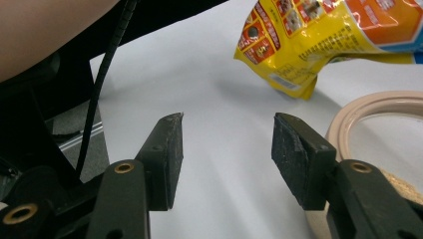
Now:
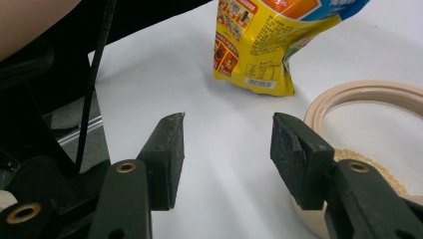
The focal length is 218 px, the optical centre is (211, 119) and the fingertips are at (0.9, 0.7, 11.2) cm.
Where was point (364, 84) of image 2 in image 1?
[400, 94]
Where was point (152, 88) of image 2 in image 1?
[156, 94]
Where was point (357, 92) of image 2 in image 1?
[392, 103]
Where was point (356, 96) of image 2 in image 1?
[391, 107]
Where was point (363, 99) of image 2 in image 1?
[398, 111]
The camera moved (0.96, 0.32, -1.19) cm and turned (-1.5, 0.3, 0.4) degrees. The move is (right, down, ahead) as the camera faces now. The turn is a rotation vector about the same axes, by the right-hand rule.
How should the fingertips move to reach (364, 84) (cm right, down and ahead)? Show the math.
Same point in image 1: (400, 94)
Lens distortion: small
With the camera's turn undone = (400, 94) rotated by (1.5, -0.3, -0.4) degrees = (398, 87)
Parallax in x = 398 − 364 = 34 px
Pixels from centre = 398 − 211 = 187 px
Depth = (focal length × move right − pixels from centre × move ahead) ÷ parallax = (218 × 0.96 − 187 × (-1.19)) ÷ 34 = (209.28 − (-222.53)) ÷ 34 = 431.81 ÷ 34 = 12.7 cm
Right of the camera ≈ 9.1 cm
Down from the camera ≈ -2.1 cm
Offset = (right, down, depth) − fingertips = (9.1, -2.1, 12.7) − (0.9, 0.7, 11.2) = (8.2, -2.8, 1.5) cm
Between the fingers? no
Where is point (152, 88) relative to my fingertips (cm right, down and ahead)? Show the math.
Same point in image 1: (156, 94)
Lens distortion: small
With the camera's turn undone = (156, 94) rotated by (1.5, -0.3, -0.4) degrees = (154, 89)
Parallax in x = 154 − 152 = 2 px, too small to triangulate
Depth ≈ 30.9 cm
Right of the camera = (x − centre x) × depth ÷ focal length = (152 − 211) × 30.9 ÷ 218 = -8.4 cm
Down from the camera = (y − centre y) × depth ÷ focal length = (88 − 119) × 30.9 ÷ 218 = -4.4 cm
Offset = (right, down, depth) − fingertips = (-8.4, -4.4, 30.9) − (0.9, 0.7, 11.2) = (-9.3, -5.1, 19.7) cm
Between the fingers? no
